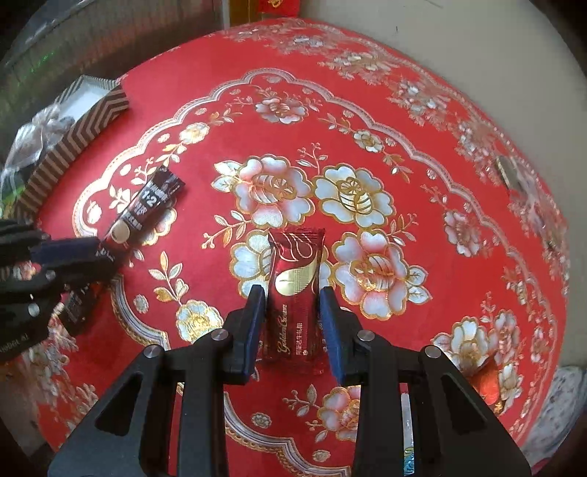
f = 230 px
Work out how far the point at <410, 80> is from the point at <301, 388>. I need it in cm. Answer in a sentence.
I'd say 40.5 cm.
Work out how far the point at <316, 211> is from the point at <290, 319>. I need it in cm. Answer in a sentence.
I'd say 7.3 cm.
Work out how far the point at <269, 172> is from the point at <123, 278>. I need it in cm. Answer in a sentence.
I'd say 12.9 cm.
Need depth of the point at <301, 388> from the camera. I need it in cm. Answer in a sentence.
I'd estimate 11.0 cm.
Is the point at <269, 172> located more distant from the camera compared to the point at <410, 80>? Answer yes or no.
No.
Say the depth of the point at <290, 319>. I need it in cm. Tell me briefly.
11.5 cm from the camera.
